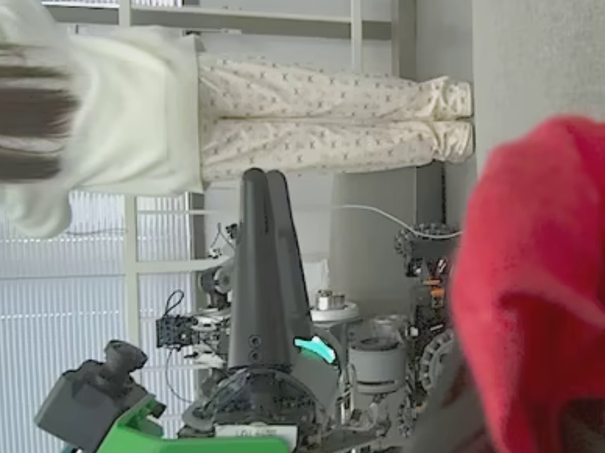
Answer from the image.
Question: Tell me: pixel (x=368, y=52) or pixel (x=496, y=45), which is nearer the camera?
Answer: pixel (x=496, y=45)

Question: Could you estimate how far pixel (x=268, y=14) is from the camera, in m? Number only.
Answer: 3.61

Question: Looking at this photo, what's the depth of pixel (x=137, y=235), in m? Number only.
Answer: 3.17

